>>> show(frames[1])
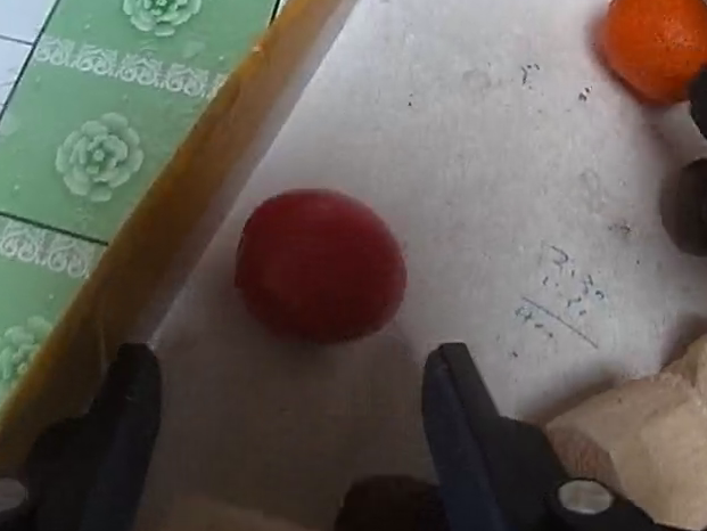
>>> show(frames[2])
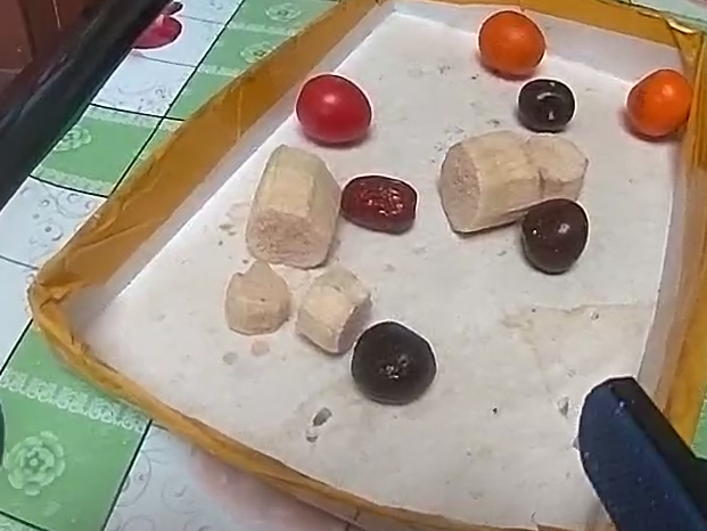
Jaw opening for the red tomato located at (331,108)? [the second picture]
It's about 33 millimetres across.
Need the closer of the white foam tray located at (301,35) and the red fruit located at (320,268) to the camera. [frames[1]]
The red fruit, it seems.
